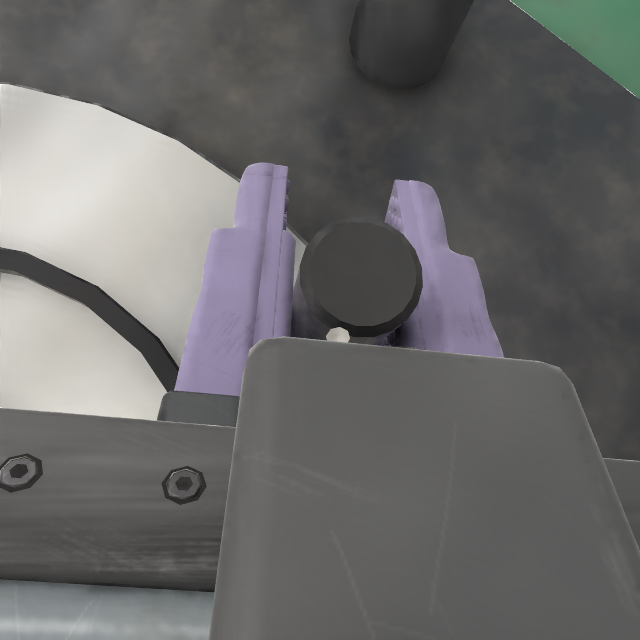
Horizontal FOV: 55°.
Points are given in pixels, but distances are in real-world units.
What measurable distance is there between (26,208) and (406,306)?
0.127 m

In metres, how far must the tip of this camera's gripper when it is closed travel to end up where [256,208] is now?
0.032

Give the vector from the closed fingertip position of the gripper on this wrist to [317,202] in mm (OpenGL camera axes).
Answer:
(-4, 15, -54)

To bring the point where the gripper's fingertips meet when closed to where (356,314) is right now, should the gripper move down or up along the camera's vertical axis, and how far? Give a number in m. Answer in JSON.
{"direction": "down", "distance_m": 0.025}

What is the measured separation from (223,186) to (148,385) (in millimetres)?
62

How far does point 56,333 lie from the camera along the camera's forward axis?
16.8 centimetres

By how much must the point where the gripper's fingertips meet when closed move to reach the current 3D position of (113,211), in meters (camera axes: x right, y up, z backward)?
(-0.063, 0.006, -0.020)

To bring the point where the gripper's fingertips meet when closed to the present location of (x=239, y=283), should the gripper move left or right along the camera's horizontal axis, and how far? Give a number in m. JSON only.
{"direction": "left", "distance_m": 0.018}

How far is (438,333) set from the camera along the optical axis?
0.355ft

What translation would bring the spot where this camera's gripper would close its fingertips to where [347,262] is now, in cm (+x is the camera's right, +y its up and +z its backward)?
(0.1, -1.6, 6.0)

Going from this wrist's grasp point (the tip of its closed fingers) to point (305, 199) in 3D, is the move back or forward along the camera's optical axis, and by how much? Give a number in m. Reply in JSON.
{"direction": "forward", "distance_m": 0.054}

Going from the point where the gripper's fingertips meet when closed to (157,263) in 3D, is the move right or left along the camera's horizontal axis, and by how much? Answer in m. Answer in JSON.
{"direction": "left", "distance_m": 0.050}

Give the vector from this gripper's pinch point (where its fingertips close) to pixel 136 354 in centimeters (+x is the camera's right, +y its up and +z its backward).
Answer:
(-5.4, -3.5, -1.3)

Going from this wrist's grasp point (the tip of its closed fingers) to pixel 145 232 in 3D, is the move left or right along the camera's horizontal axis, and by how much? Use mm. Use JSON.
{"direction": "left", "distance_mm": 54}

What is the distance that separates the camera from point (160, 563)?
6.2cm

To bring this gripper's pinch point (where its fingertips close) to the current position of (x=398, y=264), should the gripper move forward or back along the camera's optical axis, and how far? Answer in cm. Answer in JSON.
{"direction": "back", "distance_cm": 5.9}

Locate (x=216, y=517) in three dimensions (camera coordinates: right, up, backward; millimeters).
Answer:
(-11, -21, -66)

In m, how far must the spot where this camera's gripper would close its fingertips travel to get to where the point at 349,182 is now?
0.061

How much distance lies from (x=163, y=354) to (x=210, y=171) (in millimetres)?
57

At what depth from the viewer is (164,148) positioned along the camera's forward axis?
7.15 inches
